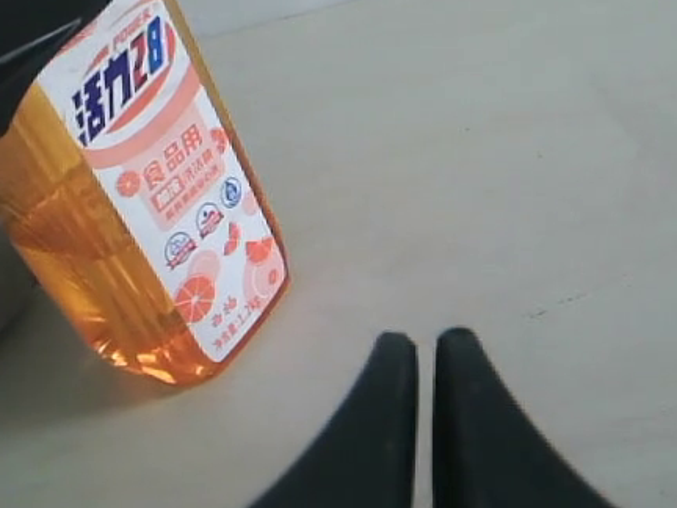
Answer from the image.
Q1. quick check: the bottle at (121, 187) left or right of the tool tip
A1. left

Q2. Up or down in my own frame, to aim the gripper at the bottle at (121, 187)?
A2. down

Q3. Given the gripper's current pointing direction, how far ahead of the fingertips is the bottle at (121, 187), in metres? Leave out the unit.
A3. 0.178

